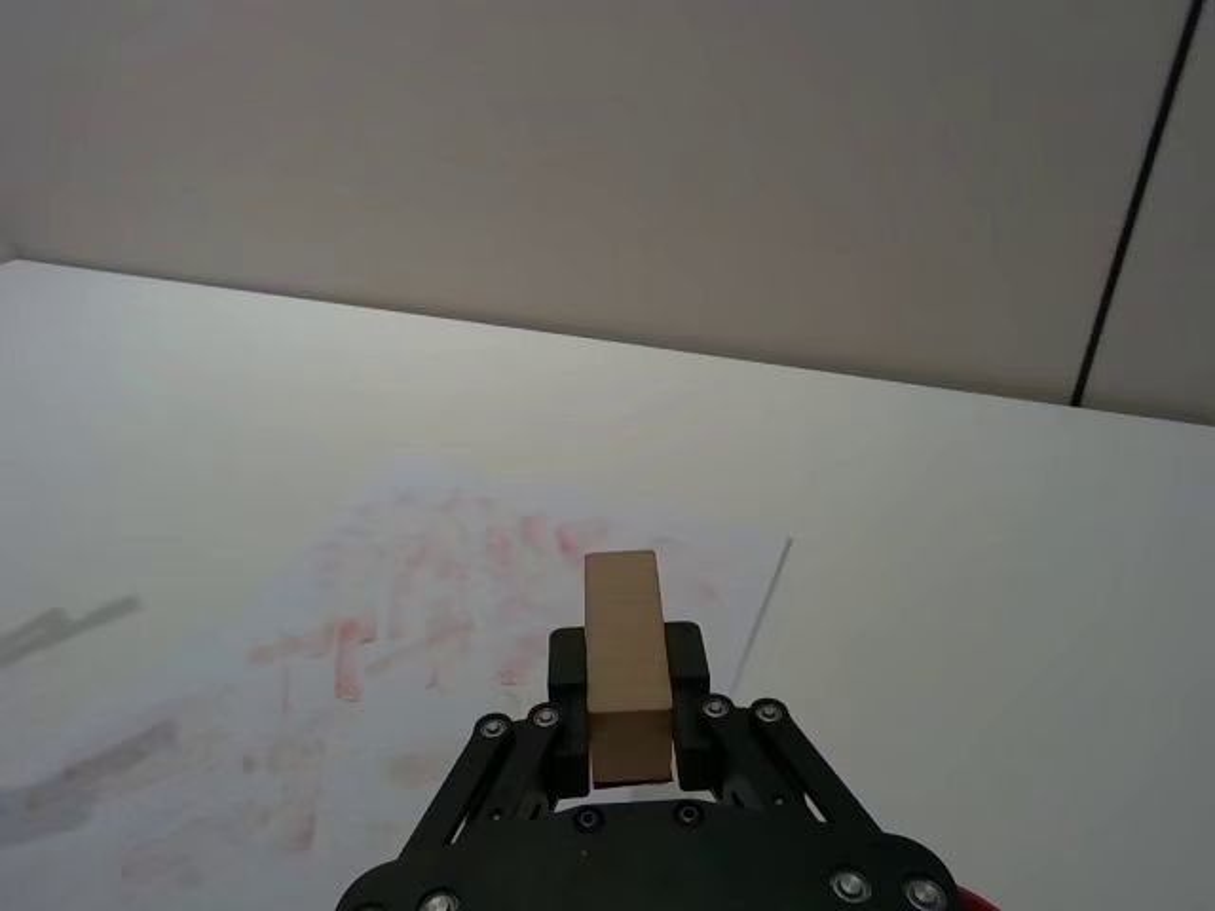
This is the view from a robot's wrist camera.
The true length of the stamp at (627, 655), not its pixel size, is 2.1 inches.
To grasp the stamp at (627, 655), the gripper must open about 0.7 inches.
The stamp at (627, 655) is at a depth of 6.5 inches.
